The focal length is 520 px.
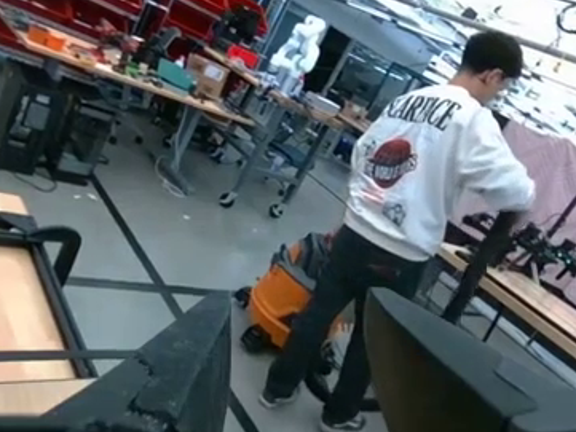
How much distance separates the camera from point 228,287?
2952mm

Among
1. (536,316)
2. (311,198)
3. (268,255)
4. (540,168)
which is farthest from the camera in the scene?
(311,198)

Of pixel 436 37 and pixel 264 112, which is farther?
pixel 436 37

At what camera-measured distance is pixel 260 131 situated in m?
3.845

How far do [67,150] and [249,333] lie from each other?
1581 mm

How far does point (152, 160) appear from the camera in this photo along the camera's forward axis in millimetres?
4204

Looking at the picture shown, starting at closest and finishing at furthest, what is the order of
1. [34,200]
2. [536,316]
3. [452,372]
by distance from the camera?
[452,372], [536,316], [34,200]

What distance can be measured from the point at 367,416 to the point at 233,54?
3.007 meters

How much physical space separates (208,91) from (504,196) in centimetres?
245.0

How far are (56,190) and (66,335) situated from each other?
2.438 m

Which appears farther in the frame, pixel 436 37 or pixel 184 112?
pixel 436 37

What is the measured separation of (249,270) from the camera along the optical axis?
129.74 inches

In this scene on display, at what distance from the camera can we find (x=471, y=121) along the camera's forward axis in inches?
66.75

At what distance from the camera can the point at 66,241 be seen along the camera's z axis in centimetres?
87.5

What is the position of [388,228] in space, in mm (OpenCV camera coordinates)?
(345, 45, 1829)

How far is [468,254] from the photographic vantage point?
269.4 cm

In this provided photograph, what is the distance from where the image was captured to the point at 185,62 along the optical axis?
3.568m

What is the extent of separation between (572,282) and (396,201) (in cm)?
229.0

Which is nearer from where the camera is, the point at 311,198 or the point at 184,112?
the point at 184,112

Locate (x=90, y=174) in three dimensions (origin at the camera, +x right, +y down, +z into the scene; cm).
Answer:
(-125.4, -26.2, 317.5)

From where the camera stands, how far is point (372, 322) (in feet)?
0.335

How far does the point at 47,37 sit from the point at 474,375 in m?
3.318

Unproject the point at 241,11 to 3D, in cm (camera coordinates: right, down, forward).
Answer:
(-41.9, -182.3, 459.8)
